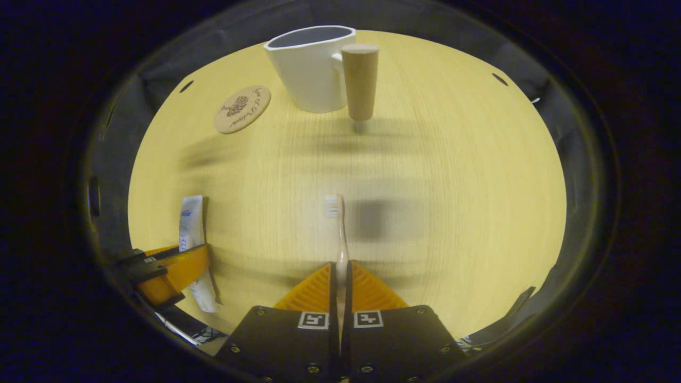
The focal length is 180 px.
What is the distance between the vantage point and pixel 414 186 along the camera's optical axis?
14.8cm

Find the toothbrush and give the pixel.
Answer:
(340,239)

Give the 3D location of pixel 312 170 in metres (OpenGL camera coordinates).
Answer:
(-0.028, 0.027, -0.156)

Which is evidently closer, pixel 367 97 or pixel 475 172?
pixel 367 97

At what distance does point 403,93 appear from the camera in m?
0.163

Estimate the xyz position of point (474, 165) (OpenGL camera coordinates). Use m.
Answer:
(0.150, 0.038, -0.145)

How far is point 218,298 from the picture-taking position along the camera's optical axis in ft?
0.466

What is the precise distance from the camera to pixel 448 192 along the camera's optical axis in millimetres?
145

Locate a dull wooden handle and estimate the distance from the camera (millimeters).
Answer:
(360, 80), 82 millimeters

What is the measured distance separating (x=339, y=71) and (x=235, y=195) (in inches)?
6.73

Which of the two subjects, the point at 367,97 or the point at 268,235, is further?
the point at 268,235

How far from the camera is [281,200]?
0.154m

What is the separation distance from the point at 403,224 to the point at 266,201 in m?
0.131

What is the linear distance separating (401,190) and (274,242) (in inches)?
5.18

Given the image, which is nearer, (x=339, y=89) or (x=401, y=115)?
(x=339, y=89)

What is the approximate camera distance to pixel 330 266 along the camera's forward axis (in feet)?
0.442

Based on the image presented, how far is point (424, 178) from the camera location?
0.487 ft

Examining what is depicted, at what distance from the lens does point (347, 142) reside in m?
0.158

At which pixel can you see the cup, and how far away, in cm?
(311,69), 9.6 cm

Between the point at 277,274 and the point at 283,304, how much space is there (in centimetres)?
7.2
